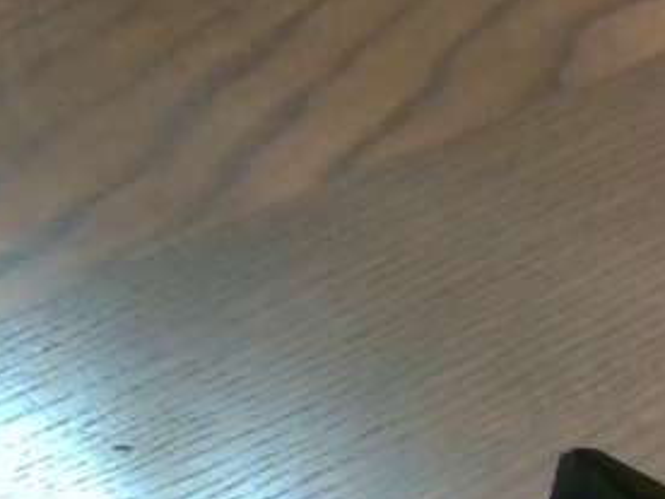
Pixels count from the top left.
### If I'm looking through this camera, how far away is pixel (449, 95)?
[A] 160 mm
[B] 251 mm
B

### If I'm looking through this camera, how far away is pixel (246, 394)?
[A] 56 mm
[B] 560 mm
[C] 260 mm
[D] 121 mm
C

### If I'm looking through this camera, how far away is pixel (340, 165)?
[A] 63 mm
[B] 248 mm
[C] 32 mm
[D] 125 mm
B

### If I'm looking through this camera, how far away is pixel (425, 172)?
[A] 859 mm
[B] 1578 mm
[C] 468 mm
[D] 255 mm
D

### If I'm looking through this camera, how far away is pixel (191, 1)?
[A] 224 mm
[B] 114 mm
A

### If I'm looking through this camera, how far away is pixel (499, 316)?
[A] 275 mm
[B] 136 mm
A

